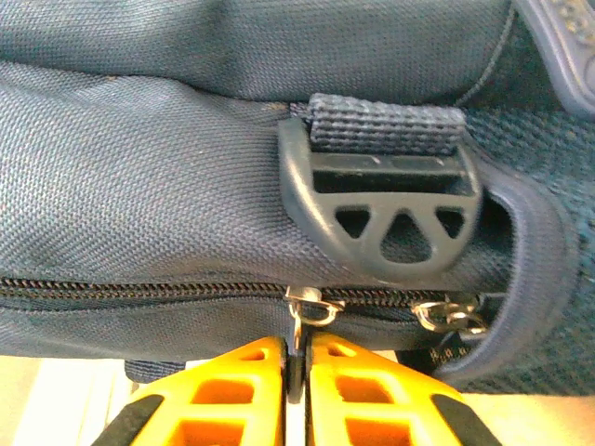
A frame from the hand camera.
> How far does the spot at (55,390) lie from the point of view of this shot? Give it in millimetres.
373
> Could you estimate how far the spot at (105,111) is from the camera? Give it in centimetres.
7.1
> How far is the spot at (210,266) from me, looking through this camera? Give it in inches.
2.8
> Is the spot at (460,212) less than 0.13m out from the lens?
Yes
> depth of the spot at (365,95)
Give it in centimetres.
7.9
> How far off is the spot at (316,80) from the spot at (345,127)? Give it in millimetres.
16
